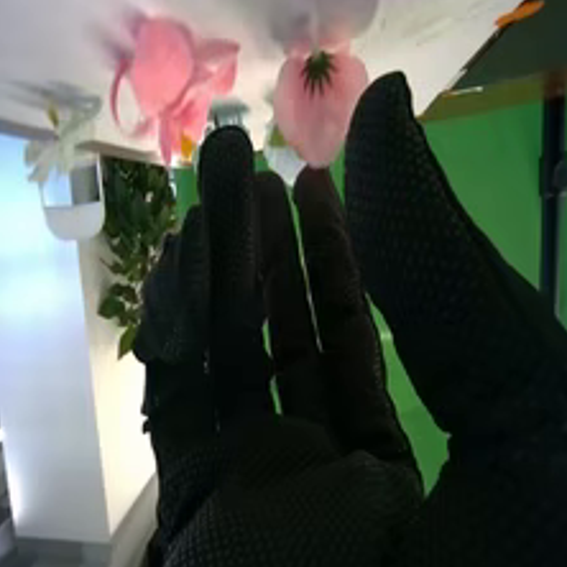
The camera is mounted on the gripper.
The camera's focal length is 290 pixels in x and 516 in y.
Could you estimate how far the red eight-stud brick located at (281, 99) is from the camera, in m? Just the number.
not in frame

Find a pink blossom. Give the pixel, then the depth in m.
(320, 105), 0.13 meters

